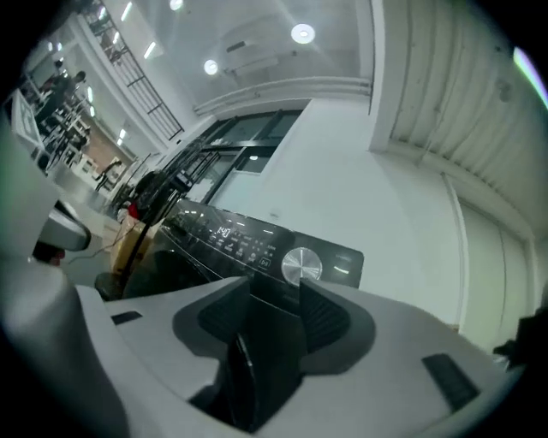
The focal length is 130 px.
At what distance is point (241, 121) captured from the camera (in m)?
3.641

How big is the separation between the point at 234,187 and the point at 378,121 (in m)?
2.073

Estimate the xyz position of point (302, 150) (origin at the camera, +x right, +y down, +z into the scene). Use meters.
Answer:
(0.351, -0.816, 1.492)

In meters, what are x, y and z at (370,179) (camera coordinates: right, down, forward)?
(0.942, -0.367, 1.078)

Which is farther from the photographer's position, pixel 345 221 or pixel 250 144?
pixel 250 144

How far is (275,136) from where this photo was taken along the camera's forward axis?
2598 millimetres

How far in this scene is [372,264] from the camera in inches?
29.98

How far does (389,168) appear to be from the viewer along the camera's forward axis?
1082mm

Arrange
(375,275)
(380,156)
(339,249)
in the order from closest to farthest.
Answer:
(339,249)
(375,275)
(380,156)

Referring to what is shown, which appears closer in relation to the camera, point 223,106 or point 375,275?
point 375,275

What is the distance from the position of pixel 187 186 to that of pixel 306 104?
3.549 m

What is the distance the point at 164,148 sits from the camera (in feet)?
11.497

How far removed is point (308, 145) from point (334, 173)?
582 mm

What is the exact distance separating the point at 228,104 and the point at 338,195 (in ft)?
16.623

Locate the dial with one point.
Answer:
[301, 264]

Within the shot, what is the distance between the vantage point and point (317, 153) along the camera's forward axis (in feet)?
4.626

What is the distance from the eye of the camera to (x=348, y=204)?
102.0cm

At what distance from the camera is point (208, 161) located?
2.521 meters
